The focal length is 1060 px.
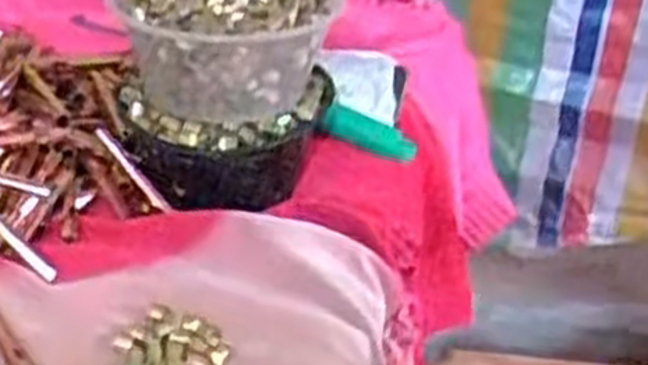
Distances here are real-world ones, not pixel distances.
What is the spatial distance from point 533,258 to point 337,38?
17.34 inches

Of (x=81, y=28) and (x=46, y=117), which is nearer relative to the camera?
(x=46, y=117)

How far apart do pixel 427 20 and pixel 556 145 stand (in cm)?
21.6

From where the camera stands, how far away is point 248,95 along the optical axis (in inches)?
28.97

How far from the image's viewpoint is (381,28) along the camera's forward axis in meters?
1.018

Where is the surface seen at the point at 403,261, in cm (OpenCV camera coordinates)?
(5.7, 5.7, 78.3)

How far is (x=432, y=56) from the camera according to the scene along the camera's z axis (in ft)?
3.419

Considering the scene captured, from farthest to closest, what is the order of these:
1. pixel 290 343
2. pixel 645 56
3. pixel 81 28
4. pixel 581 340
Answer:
1. pixel 581 340
2. pixel 645 56
3. pixel 81 28
4. pixel 290 343

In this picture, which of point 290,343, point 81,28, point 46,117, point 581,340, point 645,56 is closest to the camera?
point 290,343

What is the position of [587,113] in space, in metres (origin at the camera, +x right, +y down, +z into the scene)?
(0.267, -0.071, 1.129)

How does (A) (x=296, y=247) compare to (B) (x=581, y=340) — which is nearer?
(A) (x=296, y=247)

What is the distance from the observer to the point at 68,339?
65.5 centimetres

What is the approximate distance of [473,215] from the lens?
107.6 cm

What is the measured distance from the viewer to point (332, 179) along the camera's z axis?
88.7cm

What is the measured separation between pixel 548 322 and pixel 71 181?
0.754 metres

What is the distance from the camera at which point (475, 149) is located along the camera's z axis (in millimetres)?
1072

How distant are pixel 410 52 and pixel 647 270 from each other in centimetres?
49.3

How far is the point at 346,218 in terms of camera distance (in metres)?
0.769

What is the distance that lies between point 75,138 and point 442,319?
1.500 ft

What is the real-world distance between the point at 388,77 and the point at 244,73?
24.0 centimetres

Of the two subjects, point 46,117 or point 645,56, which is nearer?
point 46,117

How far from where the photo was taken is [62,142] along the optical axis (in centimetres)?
76.1

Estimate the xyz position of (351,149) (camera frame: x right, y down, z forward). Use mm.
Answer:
(23, -27, 898)
